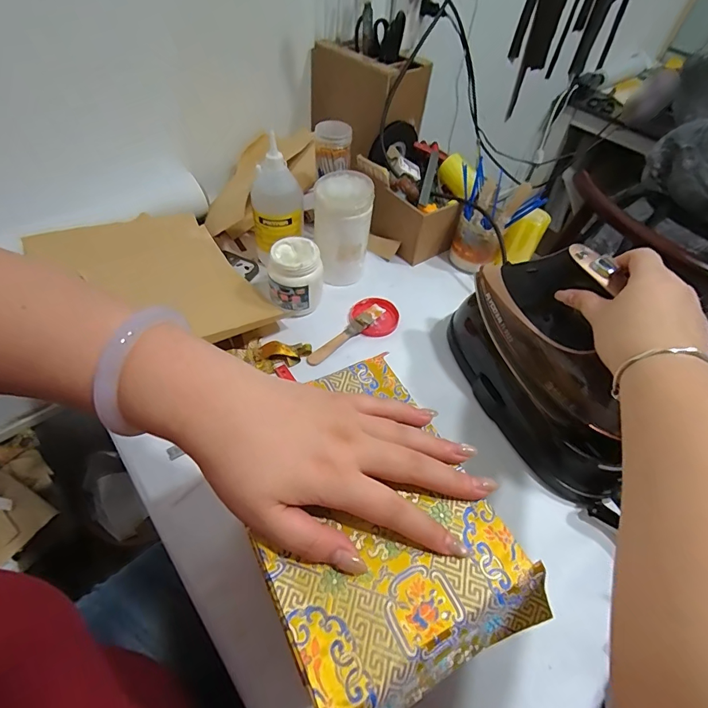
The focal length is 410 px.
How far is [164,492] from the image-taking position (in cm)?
43.0

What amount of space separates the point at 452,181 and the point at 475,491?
2.043 feet

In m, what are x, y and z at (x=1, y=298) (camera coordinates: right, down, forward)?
(-0.209, -0.033, 0.240)

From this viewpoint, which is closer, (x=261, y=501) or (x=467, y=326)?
(x=261, y=501)

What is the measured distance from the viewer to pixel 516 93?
3.812 feet

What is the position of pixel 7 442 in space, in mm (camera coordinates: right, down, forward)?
(-686, 175, 801)

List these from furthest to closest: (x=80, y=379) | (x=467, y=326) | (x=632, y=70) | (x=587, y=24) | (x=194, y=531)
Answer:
(x=632, y=70)
(x=587, y=24)
(x=467, y=326)
(x=194, y=531)
(x=80, y=379)

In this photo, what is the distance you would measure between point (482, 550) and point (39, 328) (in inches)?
11.72

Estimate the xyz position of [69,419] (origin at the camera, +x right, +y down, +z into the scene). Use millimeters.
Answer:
(-605, 138, 861)

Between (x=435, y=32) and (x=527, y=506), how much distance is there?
0.804 m

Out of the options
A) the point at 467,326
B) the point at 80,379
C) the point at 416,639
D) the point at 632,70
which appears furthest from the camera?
the point at 632,70

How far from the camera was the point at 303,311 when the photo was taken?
1.960 ft

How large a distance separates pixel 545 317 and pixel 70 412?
36.12 inches

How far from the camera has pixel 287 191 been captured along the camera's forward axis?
0.578 m

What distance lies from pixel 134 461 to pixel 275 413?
11.02 inches

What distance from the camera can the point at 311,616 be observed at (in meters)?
0.222

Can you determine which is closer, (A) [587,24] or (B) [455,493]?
(B) [455,493]

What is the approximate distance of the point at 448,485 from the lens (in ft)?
0.850

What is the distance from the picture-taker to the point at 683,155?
0.909 meters

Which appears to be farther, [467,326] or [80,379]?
[467,326]

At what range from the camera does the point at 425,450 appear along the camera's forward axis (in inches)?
10.68

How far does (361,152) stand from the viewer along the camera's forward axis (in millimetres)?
728

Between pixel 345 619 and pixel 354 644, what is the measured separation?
0.040 ft
